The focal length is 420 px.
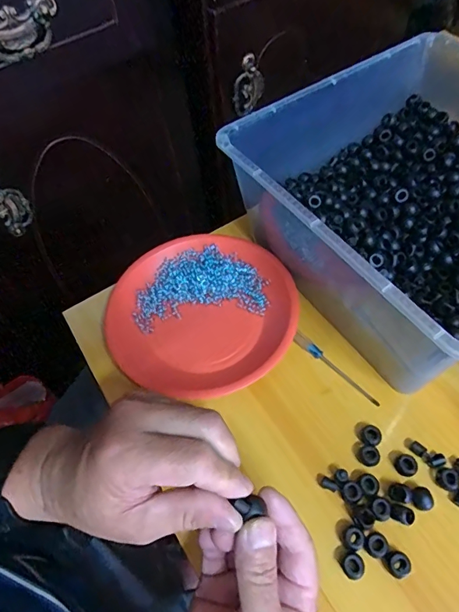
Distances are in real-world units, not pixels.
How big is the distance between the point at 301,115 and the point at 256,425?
0.316 metres

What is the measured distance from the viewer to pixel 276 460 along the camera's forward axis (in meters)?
0.371

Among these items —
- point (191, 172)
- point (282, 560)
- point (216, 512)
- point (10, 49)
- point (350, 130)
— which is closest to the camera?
point (216, 512)

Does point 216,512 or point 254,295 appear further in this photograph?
point 254,295

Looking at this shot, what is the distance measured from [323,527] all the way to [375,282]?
0.205m

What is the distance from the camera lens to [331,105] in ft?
1.464

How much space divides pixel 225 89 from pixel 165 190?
0.586 ft

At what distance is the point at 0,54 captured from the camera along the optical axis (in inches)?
16.23

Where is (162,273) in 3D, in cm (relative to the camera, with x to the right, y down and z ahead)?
(-7.7, -3.7, 47.5)

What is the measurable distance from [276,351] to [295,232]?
146mm

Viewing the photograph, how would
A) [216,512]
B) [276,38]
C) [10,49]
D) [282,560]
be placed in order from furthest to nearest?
[276,38], [10,49], [282,560], [216,512]

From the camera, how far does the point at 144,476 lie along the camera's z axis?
0.219 meters

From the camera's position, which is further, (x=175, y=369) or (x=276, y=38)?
(x=276, y=38)

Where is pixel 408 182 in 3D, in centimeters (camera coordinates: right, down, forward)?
(20.2, -13.9, 47.0)

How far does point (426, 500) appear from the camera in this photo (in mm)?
333

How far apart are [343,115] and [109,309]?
336 millimetres

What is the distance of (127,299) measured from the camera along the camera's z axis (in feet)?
1.510

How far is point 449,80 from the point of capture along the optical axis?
475mm

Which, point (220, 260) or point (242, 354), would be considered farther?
point (220, 260)

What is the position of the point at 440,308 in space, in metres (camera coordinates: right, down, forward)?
(0.204, 0.003, 0.404)

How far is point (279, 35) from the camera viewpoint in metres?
0.548

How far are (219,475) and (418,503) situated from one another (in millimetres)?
201

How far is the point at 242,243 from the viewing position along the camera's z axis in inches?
18.93
